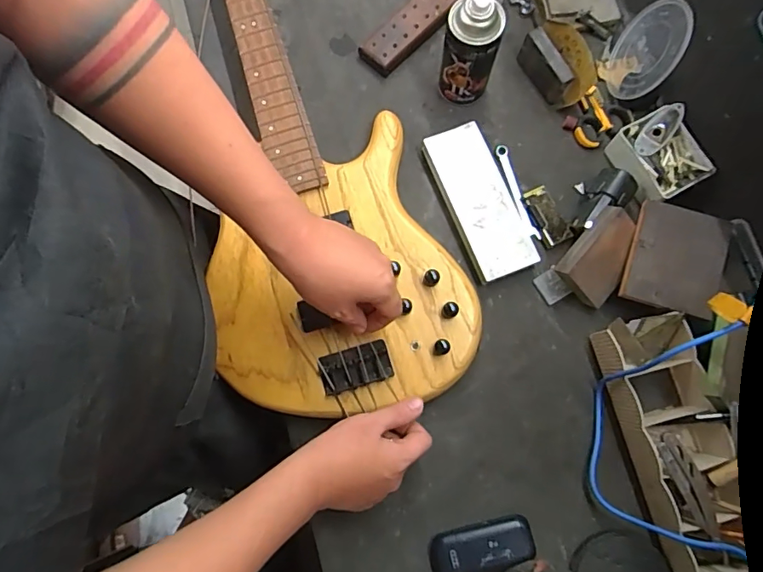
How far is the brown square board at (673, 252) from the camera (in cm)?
54.9
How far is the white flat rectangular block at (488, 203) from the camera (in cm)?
61.1
